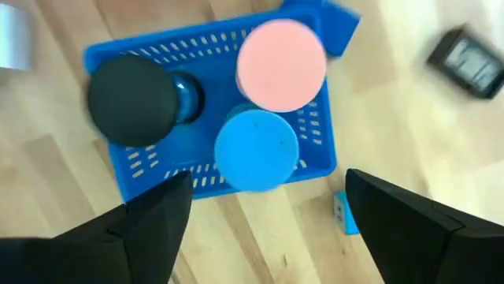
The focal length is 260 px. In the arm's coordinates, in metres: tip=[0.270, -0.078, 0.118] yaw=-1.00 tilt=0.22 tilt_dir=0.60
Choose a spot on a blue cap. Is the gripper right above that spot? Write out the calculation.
Blue cap: pixel (257, 150)
Going straight down, the gripper lands at: (270, 167)
Offset right in the picture ≈ -0.007 m
Offset up in the picture ≈ 0.010 m
Picture right, in the arm's axes = (cos(yaw), sin(yaw)) = (cos(-1.00), sin(-1.00)) = (0.540, -0.841)
Picture up, in the arm's axes = (-sin(yaw), cos(yaw)) = (0.841, 0.540)
Move = offset right · picture right + offset up · picture up = -0.007 · (0.540, -0.841) + 0.010 · (0.841, 0.540) = (0.005, 0.011) m
Goal = tip + move = (0.270, -0.078) + (0.005, 0.011) = (0.275, -0.067) m
Length of the move = √(0.005² + 0.011²) = 0.012 m
Lined up (within 0.02 m)? 0.012 < 0.02, so yes
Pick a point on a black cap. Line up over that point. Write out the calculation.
Black cap: pixel (131, 100)
Going straight down, the gripper lands at: (270, 167)
Offset right in the picture ≈ -0.070 m
Offset up in the picture ≈ 0.035 m
Picture right, in the arm's axes = (cos(yaw), sin(yaw)) = (cos(-1.00), sin(-1.00)) = (0.540, -0.841)
Picture up, in the arm's axes = (-sin(yaw), cos(yaw)) = (0.841, 0.540)
Move = offset right · picture right + offset up · picture up = -0.070 · (0.540, -0.841) + 0.035 · (0.841, 0.540) = (-0.008, 0.078) m
Goal = tip + move = (0.270, -0.078) + (-0.008, 0.078) = (0.262, 0.000) m
Length of the move = √((-0.008)² + 0.078²) = 0.078 m
Already lined up (within 0.02 m)? 0.078 ≥ 0.02, so no
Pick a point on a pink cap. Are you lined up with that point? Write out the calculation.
Pink cap: pixel (281, 65)
Going straight down, the gripper lands at: (270, 167)
Offset right in the picture ≈ 0.004 m
Offset up in the picture ≈ 0.053 m
Picture right, in the arm's axes = (cos(yaw), sin(yaw)) = (cos(-1.00), sin(-1.00)) = (0.540, -0.841)
Picture up, in the arm's axes = (-sin(yaw), cos(yaw)) = (0.841, 0.540)
Move = offset right · picture right + offset up · picture up = 0.004 · (0.540, -0.841) + 0.053 · (0.841, 0.540) = (0.047, 0.025) m
Goal = tip + move = (0.270, -0.078) + (0.047, 0.025) = (0.317, -0.053) m
Length of the move = √(0.047² + 0.025²) = 0.053 m
Lined up (within 0.02 m)? 0.053 ≥ 0.02, so no
